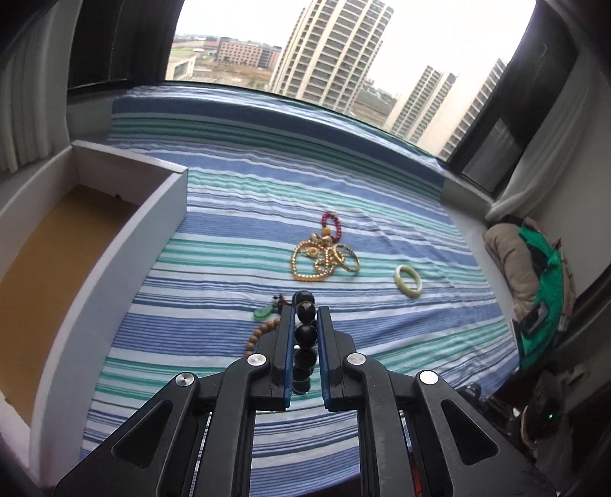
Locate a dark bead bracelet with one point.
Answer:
(306,332)

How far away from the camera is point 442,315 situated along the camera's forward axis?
447 millimetres

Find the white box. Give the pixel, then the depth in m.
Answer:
(126,244), 0.208 m

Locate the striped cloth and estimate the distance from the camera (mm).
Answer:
[382, 190], 704 mm

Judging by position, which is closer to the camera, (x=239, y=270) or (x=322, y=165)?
(x=239, y=270)

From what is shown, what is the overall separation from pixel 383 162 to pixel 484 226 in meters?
0.80

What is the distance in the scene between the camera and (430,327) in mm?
414

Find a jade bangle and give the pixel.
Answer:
[408, 281]

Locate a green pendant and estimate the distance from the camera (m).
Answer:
(263, 312), 0.319 m

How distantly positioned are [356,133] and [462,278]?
541mm

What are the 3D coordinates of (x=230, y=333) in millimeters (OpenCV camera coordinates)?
(-93, 102, 284)

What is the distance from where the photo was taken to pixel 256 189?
0.49 m

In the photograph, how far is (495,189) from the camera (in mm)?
1112

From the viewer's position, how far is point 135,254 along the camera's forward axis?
0.773 ft

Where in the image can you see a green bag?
(552, 286)

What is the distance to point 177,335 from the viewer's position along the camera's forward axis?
256 mm

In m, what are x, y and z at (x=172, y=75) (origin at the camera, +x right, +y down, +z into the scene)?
(-0.398, -0.545, 0.483)

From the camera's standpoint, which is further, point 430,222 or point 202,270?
point 430,222

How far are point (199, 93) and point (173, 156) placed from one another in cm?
21.0

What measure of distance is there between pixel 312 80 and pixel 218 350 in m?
0.78

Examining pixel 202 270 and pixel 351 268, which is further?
pixel 351 268

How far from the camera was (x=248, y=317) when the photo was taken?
0.31m

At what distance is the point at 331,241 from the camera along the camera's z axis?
0.45 m
